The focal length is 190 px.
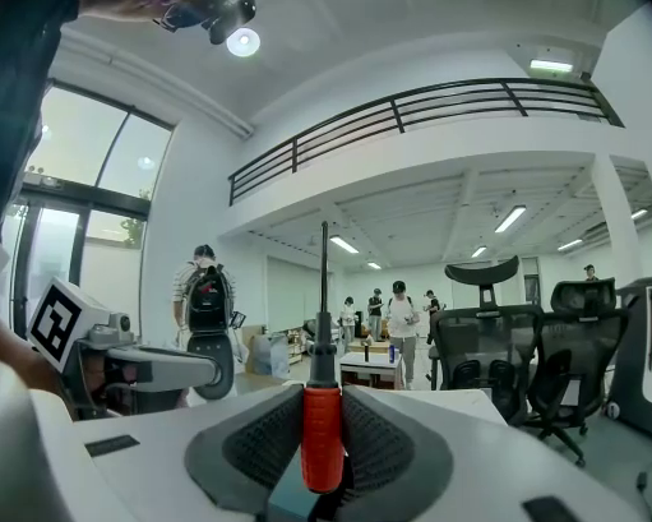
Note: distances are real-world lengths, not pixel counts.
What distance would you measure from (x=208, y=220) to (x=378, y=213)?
9.540ft

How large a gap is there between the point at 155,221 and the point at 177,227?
0.36 m

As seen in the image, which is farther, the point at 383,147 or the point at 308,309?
the point at 308,309

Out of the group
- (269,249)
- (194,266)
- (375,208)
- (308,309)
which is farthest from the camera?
(308,309)

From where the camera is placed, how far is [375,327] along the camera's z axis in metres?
5.43

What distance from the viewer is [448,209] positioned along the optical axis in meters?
3.02

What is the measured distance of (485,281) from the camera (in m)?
0.66

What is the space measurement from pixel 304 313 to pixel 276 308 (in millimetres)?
1085

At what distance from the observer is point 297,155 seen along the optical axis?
275.0 centimetres

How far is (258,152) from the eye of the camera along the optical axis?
3.42m

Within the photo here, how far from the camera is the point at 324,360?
3.55 inches

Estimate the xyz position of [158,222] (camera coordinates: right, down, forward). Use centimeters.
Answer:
(-242.7, -63.6, 230.0)

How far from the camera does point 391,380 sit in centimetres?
188.7

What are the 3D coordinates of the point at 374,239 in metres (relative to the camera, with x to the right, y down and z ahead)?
(1.108, -0.509, 4.366)

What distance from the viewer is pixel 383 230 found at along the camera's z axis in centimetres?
390.2

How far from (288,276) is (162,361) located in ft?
15.49

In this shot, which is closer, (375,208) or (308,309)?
(375,208)

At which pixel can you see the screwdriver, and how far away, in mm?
(322, 429), 75 mm
